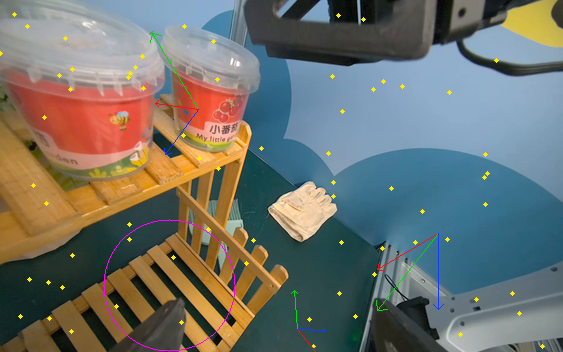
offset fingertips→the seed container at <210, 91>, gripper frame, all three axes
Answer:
left: 5 cm, then up: 8 cm, then forward: 9 cm
